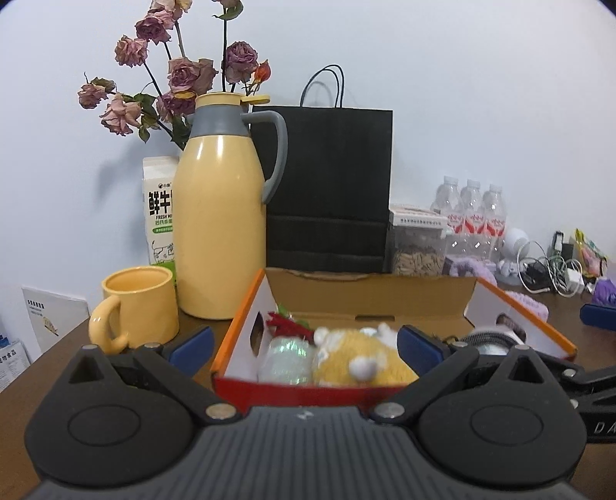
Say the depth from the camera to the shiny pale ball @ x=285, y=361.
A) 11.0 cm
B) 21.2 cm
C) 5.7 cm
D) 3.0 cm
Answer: B
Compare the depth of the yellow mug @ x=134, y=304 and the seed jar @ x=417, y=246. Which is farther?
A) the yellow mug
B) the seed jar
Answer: B
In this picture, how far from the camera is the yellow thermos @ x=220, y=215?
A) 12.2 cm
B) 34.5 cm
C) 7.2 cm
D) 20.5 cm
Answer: B
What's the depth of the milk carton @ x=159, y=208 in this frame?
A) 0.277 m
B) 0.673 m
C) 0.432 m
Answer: C
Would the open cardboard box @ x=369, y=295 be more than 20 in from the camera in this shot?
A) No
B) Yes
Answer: A
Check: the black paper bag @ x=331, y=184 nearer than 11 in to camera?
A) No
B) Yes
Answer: A
